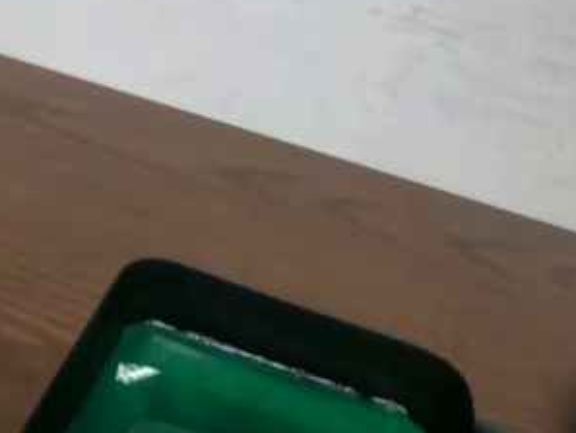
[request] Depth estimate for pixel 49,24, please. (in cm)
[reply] Roughly 57.8 centimetres from the viewpoint.
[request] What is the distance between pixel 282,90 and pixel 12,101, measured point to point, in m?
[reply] About 0.243 metres.
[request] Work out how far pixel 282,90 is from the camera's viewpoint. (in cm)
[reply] About 59.8 centimetres.
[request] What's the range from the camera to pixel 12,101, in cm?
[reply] Close to 52.1 centimetres.
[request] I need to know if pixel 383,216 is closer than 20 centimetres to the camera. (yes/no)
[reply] no
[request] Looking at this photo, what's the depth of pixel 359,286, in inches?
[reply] About 17.8 inches from the camera.
